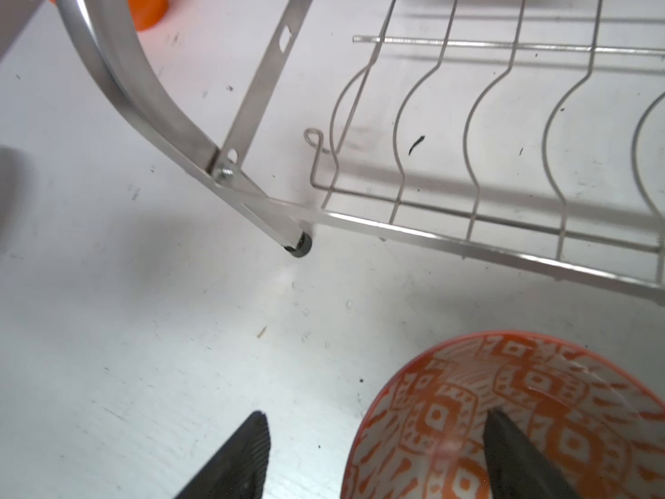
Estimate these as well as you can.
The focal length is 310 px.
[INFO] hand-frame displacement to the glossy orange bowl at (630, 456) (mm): right: 96; down: 29; forward: 7
